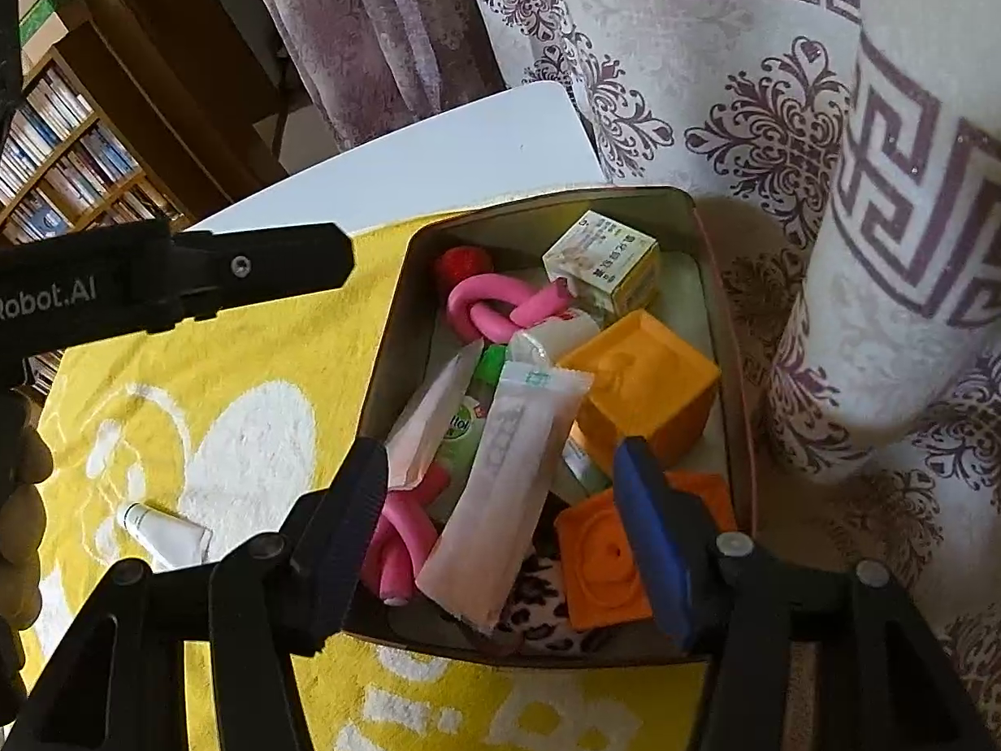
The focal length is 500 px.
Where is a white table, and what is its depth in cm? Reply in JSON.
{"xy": [428, 156], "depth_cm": 47.3}
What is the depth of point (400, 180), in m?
0.462
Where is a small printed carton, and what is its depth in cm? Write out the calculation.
Position in the image: (600, 258)
Opposite edges: (571, 227), (648, 304)
Span in pixels = sqrt((648 - 571)**2 + (304 - 227)**2) = 109 px
Actual span ~ 6.2 cm
Distance from the camera = focal length * actual span / span in pixels = 500 * 6.2 / 109 = 28.4 cm
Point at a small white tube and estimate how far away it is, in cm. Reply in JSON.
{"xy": [162, 532], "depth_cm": 29.0}
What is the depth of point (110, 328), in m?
0.074
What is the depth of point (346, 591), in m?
0.084
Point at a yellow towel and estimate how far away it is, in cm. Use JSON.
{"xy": [249, 335], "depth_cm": 39.8}
